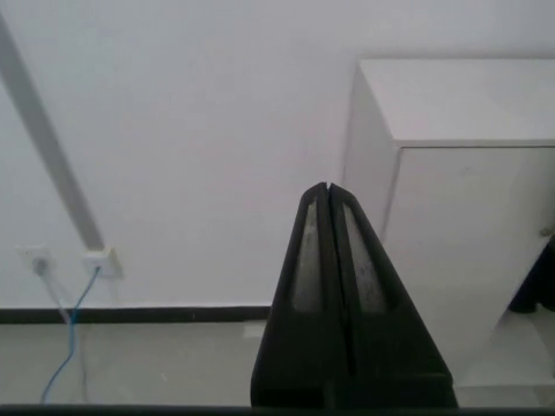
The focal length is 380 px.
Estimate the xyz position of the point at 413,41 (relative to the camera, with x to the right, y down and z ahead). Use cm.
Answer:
(22.8, -28.0, 62.9)

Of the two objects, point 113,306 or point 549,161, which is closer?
point 549,161

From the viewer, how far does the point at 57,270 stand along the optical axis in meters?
1.00

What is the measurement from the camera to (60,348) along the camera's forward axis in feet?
3.60

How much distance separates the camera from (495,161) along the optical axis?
0.44 m

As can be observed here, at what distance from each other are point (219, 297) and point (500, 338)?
746 millimetres

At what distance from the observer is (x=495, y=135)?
42.6 cm

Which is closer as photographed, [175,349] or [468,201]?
[468,201]

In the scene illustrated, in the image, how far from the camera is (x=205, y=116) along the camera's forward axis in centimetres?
71.9

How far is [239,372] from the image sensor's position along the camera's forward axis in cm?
103.6

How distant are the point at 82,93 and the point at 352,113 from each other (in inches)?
18.99

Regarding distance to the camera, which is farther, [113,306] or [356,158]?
[113,306]

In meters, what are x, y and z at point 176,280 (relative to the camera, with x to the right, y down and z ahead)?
(-0.269, 0.194, 1.029)

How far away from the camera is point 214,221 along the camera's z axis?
88.9cm

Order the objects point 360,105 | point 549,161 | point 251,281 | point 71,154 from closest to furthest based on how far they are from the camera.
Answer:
point 549,161 → point 360,105 → point 71,154 → point 251,281

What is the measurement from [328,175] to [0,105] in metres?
0.62

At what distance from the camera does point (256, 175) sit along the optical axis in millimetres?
804

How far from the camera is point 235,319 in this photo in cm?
113.1

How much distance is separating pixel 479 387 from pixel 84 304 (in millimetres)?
1091

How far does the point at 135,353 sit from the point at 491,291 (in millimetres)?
929

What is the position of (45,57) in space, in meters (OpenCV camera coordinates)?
(-0.384, -0.250, 0.653)

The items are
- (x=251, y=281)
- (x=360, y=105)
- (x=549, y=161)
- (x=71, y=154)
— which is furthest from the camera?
(x=251, y=281)

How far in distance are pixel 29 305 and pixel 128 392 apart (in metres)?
0.38
